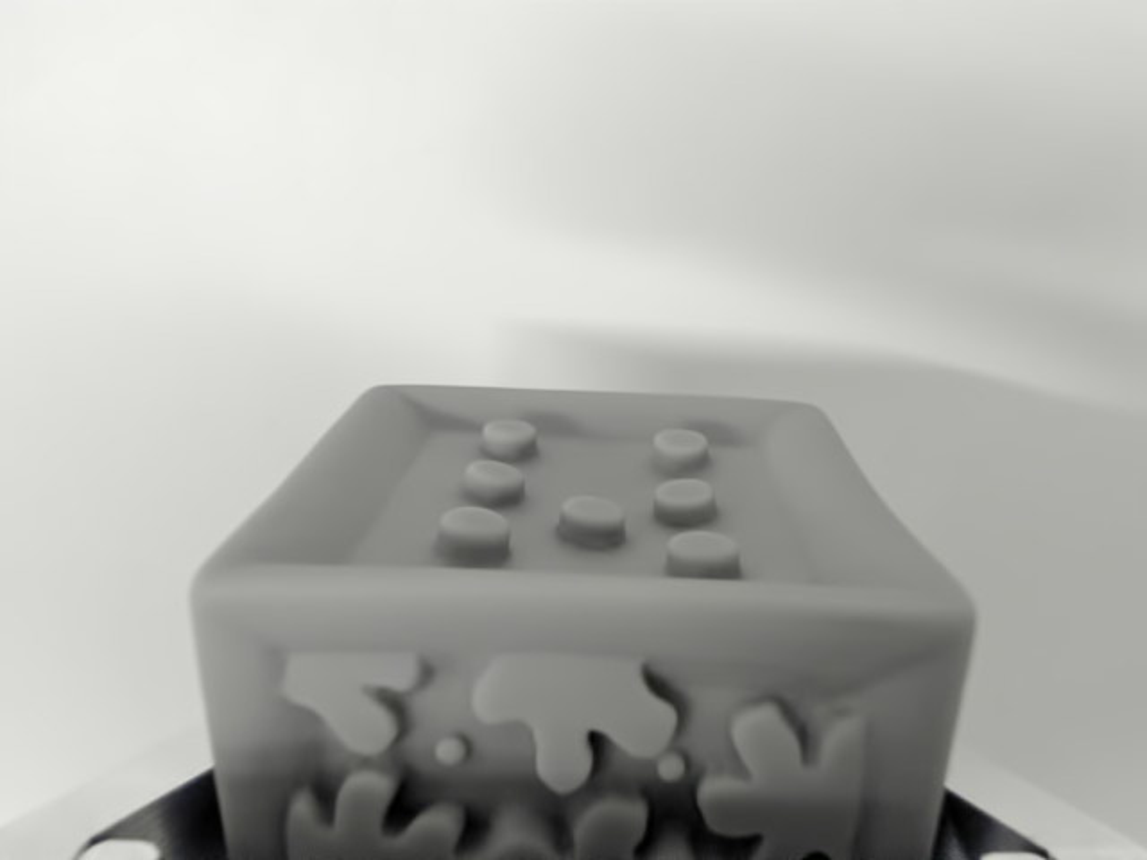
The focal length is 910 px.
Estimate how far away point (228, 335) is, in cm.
16.0
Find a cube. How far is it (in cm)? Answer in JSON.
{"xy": [579, 626], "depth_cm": 6.9}
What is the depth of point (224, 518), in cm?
17.0
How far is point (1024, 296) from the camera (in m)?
0.16
